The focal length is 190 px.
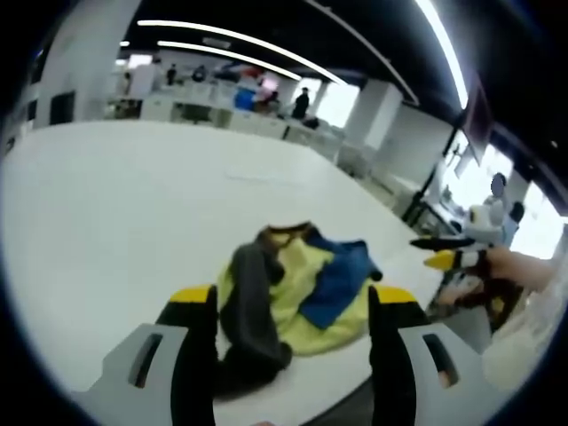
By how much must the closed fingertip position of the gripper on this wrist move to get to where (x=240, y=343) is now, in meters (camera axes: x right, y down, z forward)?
(-0.046, 0.077, 0.015)

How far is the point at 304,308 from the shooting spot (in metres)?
0.250

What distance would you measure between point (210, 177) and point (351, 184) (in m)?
0.726

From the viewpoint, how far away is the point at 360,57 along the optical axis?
10.370 ft

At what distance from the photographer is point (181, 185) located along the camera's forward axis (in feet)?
1.344

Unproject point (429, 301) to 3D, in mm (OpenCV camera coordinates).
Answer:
(384, 258, 369)

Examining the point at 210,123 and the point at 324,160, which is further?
the point at 210,123

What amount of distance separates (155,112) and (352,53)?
424.3 cm

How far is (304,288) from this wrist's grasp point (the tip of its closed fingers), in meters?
0.151

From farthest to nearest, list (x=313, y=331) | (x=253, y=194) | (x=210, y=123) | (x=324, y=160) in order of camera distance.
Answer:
(x=210, y=123) > (x=324, y=160) > (x=253, y=194) > (x=313, y=331)

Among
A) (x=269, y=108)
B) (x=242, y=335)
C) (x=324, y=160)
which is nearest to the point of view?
(x=242, y=335)

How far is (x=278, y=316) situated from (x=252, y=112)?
2535 millimetres

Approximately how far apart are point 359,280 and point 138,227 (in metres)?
0.405

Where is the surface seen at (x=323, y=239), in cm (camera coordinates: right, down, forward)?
(7.1, 6.8, 40.9)

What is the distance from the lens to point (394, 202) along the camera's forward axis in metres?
2.227

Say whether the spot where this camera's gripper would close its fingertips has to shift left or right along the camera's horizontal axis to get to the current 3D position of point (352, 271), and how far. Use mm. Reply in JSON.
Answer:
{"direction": "right", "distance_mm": 111}

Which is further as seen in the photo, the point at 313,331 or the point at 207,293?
the point at 313,331

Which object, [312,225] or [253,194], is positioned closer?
[312,225]

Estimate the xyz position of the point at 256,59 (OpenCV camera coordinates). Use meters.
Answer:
(-1.255, -5.417, 5.261)

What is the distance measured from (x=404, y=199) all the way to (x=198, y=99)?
284.0 cm

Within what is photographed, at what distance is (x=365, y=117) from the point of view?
12.812 ft

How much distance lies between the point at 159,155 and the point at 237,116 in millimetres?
1912

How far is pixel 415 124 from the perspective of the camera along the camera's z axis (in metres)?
4.035

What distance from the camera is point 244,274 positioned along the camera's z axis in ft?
0.691

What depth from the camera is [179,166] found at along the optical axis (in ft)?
1.573

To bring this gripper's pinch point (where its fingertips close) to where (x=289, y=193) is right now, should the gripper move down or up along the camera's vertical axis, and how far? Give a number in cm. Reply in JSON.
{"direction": "up", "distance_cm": 9.5}

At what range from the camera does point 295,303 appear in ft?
0.783
